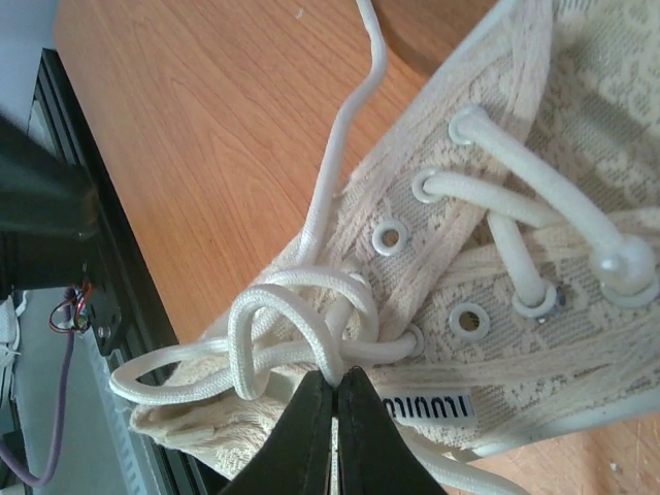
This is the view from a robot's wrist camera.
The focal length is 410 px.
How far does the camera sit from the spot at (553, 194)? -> 7.5 cm
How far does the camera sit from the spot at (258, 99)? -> 21.7 cm
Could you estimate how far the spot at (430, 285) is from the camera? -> 9.2 cm
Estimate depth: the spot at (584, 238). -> 7.6 cm
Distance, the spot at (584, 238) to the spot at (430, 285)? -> 3.2 cm
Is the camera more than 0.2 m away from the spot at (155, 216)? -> yes
